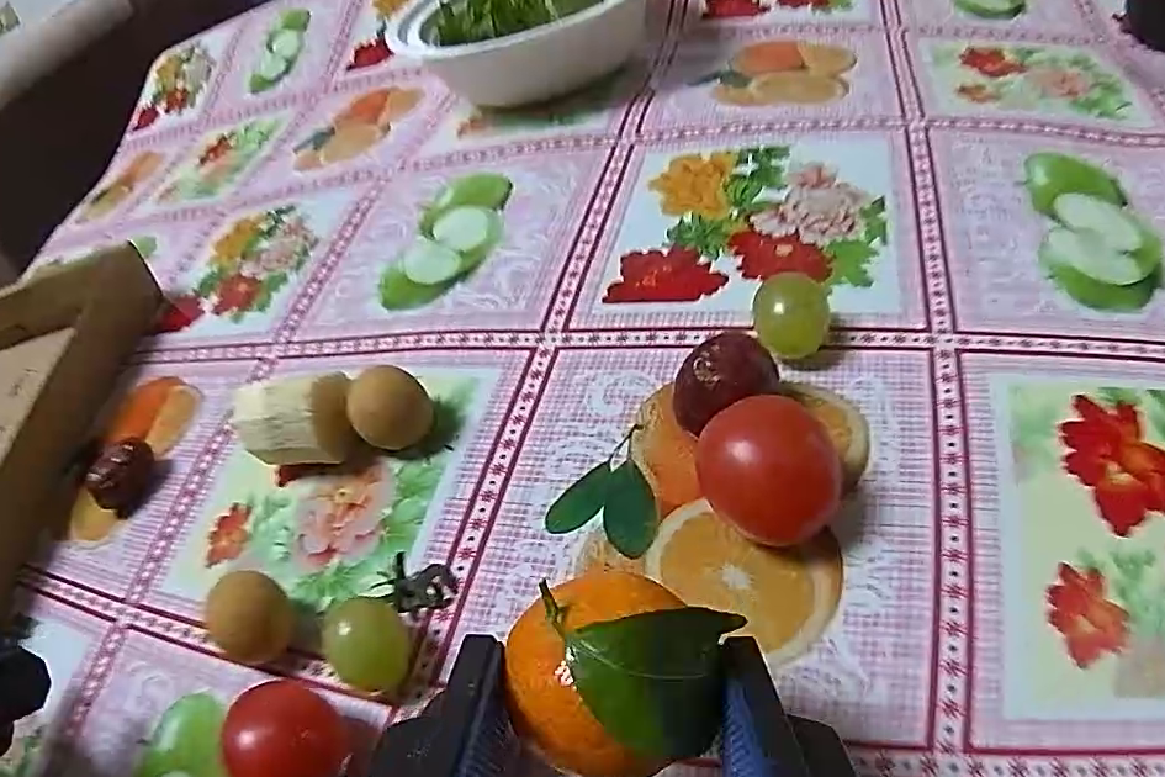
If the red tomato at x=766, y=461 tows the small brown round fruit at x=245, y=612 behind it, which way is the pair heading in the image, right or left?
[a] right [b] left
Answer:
a
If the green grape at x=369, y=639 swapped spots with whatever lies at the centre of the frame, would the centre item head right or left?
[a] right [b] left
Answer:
b
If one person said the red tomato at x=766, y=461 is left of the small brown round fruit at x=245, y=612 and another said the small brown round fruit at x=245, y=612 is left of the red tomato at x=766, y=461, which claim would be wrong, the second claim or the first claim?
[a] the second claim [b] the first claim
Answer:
b
